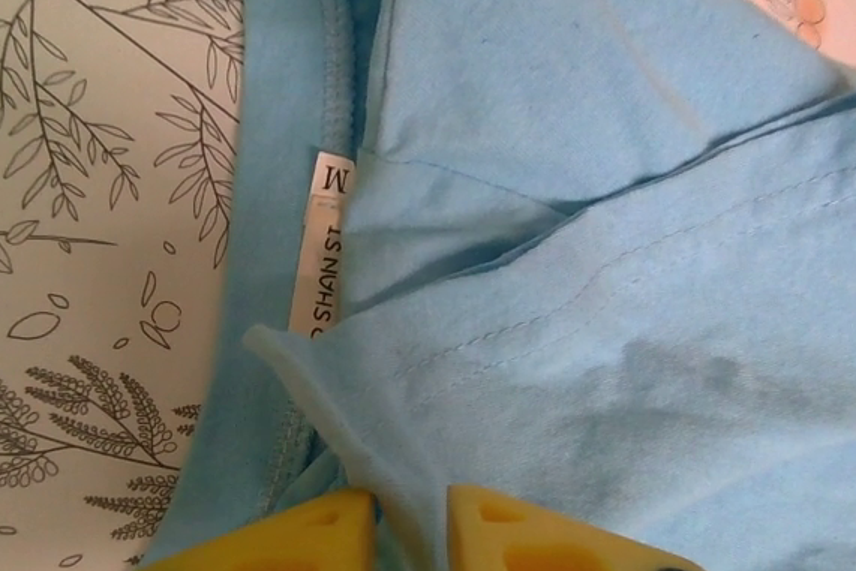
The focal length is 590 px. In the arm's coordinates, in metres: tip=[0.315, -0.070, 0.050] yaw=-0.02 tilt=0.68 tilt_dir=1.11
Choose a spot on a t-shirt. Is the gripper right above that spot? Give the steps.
T-shirt: at (636, 236)
Spot straight below the gripper: (412, 511)
Gap right in the image ≈ 0.060 m
Gap up in the image ≈ 0.053 m
Image right, in the arm's axes = (cos(yaw), sin(yaw)) = (cos(-0.02), sin(-0.02)) = (1.000, -0.020)
Image up, in the arm's axes = (-sin(yaw), cos(yaw)) = (0.020, 1.000)
Move = gap right × image right + gap up × image up = 0.060 × (1.000, -0.020) + 0.053 × (0.020, 1.000) = (0.061, 0.052) m
Target = tip + move = (0.315, -0.070) + (0.061, 0.052) = (0.376, -0.018) m
Length of the move = √(0.061² + 0.052²) = 0.080 m
Lined up (within 0.02 m)? 0.080 ≥ 0.02, so no
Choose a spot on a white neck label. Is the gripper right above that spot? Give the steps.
White neck label: at (323, 245)
Spot straight below the gripper: (412, 511)
Gap right in the image ≈ -0.009 m
Gap up in the image ≈ 0.051 m
Image right, in the arm's axes = (cos(yaw), sin(yaw)) = (cos(-0.02), sin(-0.02)) = (1.000, -0.020)
Image up, in the arm's axes = (-sin(yaw), cos(yaw)) = (0.020, 1.000)
Move = gap right × image right + gap up × image up = -0.009 × (1.000, -0.020) + 0.051 × (0.020, 1.000) = (-0.008, 0.051) m
Target = tip + move = (0.315, -0.070) + (-0.008, 0.051) = (0.307, -0.019) m
Length of the move = √((-0.008)² + 0.051²) = 0.052 m
Lined up (within 0.02 m)? 0.052 ≥ 0.02, so no
